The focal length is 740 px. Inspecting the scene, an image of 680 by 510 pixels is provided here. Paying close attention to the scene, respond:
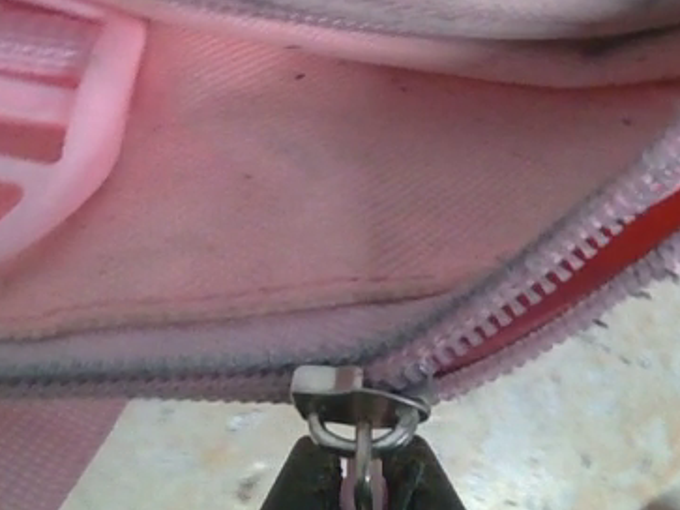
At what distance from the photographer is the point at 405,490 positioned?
0.08m

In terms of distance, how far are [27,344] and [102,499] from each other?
37mm

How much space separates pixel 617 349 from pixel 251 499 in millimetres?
104

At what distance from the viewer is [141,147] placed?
0.15 metres

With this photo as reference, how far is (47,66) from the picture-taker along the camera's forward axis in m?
0.14

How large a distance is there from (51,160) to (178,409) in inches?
2.20

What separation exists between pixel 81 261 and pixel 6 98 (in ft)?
0.11

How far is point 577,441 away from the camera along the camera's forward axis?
189 mm

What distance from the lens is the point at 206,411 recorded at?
154mm

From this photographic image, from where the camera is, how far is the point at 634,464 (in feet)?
0.64

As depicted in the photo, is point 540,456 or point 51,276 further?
point 540,456

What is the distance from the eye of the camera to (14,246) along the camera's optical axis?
0.14 metres

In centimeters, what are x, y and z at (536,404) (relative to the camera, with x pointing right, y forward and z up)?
(4.9, 18.6, -3.7)

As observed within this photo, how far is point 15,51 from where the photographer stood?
140 mm

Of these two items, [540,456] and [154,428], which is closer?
[154,428]

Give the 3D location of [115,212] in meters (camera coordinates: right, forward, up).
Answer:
(-0.044, 0.143, 0.008)

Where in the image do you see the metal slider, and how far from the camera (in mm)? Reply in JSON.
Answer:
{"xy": [354, 404], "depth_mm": 92}
